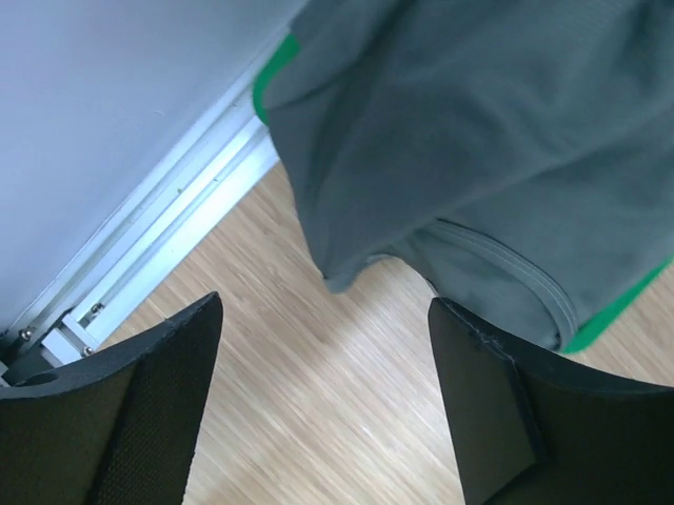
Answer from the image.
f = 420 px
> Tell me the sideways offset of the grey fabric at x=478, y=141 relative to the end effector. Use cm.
Right by 5.5 cm.
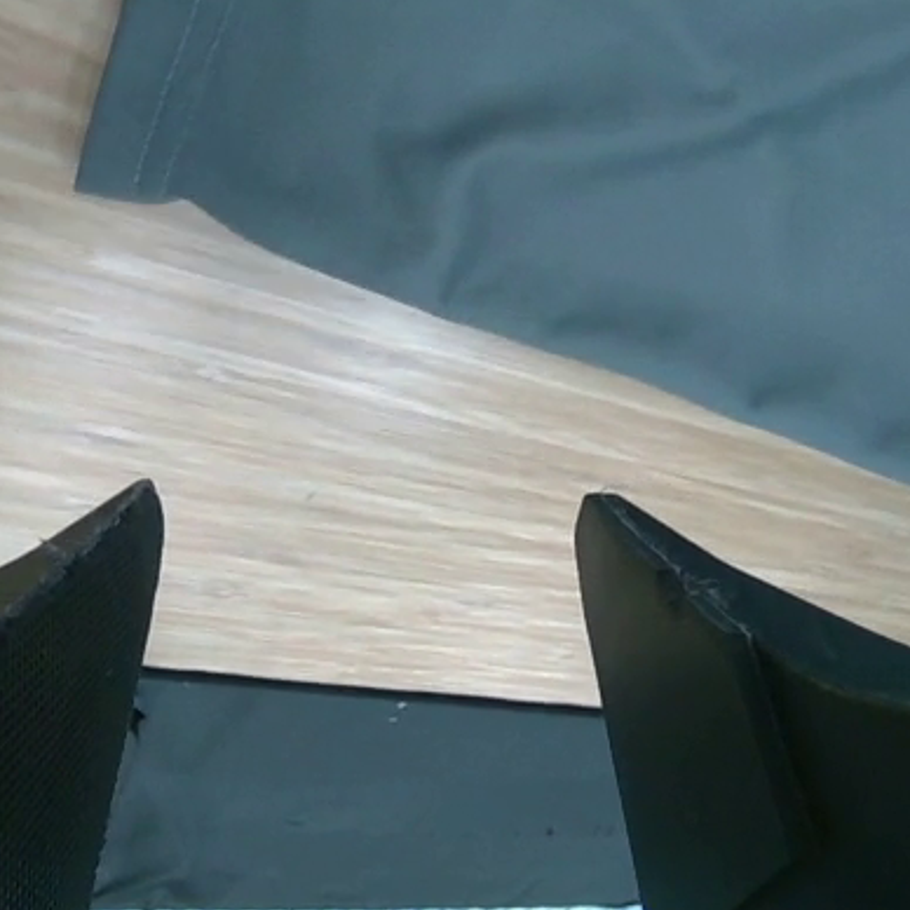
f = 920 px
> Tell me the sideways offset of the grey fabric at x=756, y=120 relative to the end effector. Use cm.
Right by 10.0 cm.
